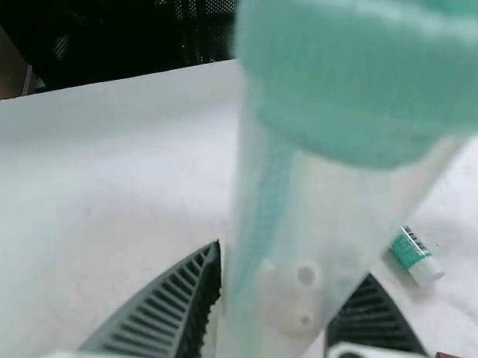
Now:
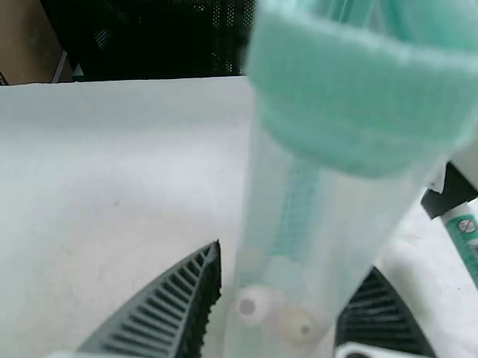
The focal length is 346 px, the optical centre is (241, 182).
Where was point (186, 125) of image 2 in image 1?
[160, 122]
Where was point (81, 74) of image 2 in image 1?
[43, 85]
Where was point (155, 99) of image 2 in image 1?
[125, 100]
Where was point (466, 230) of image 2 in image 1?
moved
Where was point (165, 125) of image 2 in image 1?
[139, 125]
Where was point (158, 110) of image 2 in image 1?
[130, 110]
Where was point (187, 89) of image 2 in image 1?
[156, 85]
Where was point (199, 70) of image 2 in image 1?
[167, 65]
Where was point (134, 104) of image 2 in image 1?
[103, 108]
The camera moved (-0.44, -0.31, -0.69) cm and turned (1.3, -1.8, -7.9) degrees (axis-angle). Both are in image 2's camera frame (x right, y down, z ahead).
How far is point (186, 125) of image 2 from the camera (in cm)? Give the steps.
In image 1: (160, 122)
Lens distortion: small
With the camera's turn undone = (160, 122) rotated by (-1.3, 1.8, 7.9) degrees = (180, 121)
Parallax in x = 180 - 186 = -6 px, too small to triangulate
Depth: about 37.4 cm
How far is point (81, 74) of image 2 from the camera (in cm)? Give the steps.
In image 1: (43, 85)
Lens distortion: small
With the camera's turn undone = (43, 85) rotated by (-1.3, 1.8, 7.9) degrees = (73, 70)
Parallax in x = 73 - 81 = -8 px, too small to triangulate
Depth: about 55.2 cm
